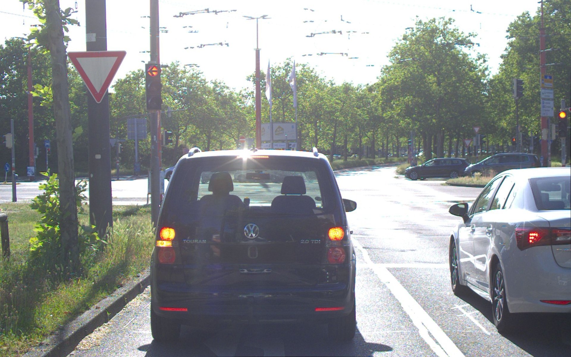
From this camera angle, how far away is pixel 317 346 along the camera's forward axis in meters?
8.27

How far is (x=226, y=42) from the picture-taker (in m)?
32.9

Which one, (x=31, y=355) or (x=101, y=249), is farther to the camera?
(x=101, y=249)

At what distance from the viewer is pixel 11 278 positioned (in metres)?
10.8

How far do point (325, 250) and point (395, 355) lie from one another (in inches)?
39.5

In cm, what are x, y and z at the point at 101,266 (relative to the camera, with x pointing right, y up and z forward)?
(-229, -115, 1283)

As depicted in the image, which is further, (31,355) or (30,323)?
(30,323)

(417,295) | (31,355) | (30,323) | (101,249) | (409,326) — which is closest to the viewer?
(31,355)

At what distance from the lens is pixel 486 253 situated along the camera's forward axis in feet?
33.0

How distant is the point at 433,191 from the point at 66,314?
3753 centimetres

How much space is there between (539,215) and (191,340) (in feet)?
10.2

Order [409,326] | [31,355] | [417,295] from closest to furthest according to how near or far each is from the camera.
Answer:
[31,355] → [409,326] → [417,295]

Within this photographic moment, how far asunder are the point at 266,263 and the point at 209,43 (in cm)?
2516

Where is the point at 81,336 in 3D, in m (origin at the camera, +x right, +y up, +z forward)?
(-1.64, -1.30, 8.29)

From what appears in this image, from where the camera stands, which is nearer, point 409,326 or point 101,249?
point 409,326

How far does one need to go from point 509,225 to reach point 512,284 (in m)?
0.54

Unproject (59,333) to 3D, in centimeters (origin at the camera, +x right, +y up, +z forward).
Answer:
(-181, -127, 823)

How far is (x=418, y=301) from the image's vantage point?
36.7ft

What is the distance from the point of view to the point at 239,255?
26.5ft

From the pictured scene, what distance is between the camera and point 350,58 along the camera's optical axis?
38668 millimetres

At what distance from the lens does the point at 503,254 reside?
918 centimetres

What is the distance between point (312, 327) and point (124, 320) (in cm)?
231

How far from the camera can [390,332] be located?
9.17 m
